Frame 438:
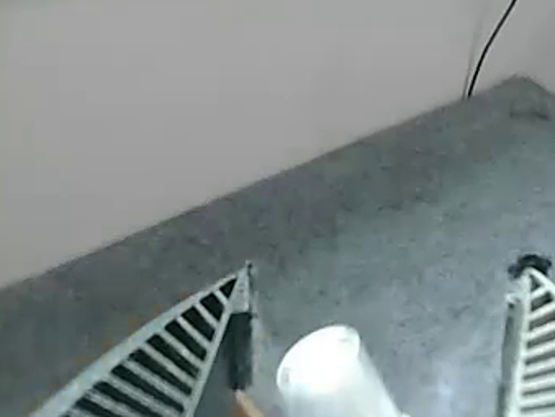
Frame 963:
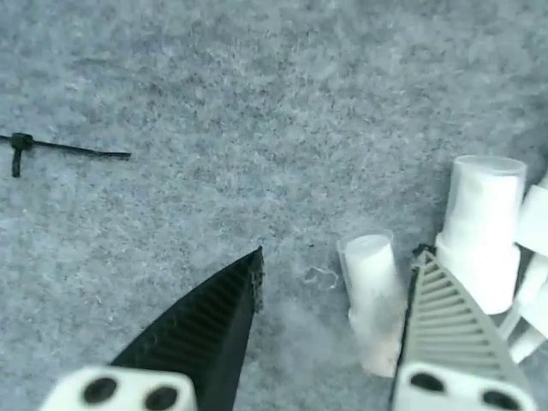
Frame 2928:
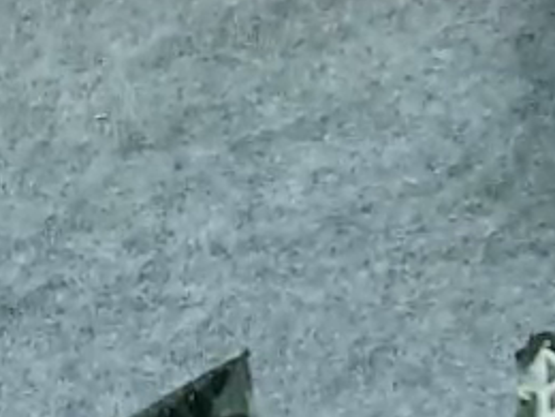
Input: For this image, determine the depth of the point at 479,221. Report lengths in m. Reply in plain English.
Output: I'd say 0.200 m.
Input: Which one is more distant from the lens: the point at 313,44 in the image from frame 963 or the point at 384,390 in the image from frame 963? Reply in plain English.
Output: It's the point at 384,390 in the image from frame 963.
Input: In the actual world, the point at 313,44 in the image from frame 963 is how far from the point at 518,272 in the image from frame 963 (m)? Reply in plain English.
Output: It's about 0.092 m.
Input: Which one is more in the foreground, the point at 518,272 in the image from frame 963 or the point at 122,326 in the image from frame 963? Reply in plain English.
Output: The nearer one is the point at 518,272 in the image from frame 963.
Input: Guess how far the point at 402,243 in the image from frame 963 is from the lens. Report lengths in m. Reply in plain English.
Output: Looks like 0.125 m.
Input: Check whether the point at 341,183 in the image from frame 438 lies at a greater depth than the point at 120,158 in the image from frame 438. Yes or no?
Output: Yes.
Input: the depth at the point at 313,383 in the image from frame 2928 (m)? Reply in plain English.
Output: 0.195 m, roughly.
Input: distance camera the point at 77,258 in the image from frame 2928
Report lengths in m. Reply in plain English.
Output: 0.214 m, roughly.
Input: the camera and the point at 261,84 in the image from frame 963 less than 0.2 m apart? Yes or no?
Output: Yes.
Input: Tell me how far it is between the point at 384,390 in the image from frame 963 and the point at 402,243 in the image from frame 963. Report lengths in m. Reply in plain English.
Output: My estimate is 0.061 m.
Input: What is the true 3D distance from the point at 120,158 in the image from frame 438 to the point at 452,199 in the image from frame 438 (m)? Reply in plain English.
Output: About 0.272 m.
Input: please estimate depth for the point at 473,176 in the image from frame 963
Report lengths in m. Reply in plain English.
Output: Around 0.103 m.
